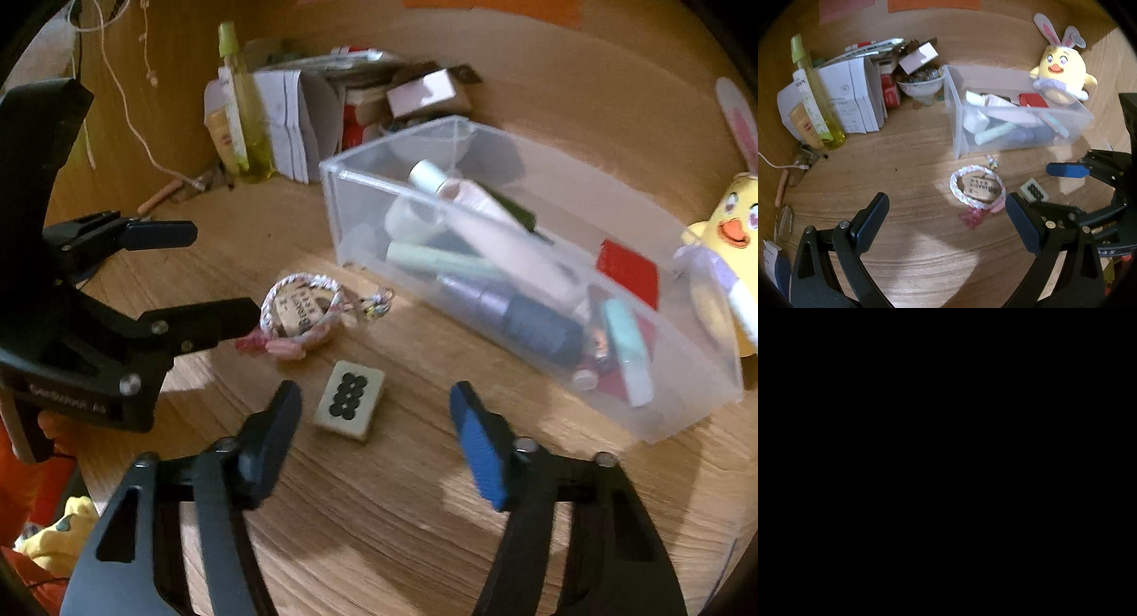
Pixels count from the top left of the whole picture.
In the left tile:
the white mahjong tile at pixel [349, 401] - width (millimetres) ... 25
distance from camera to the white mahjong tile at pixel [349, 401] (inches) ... 5
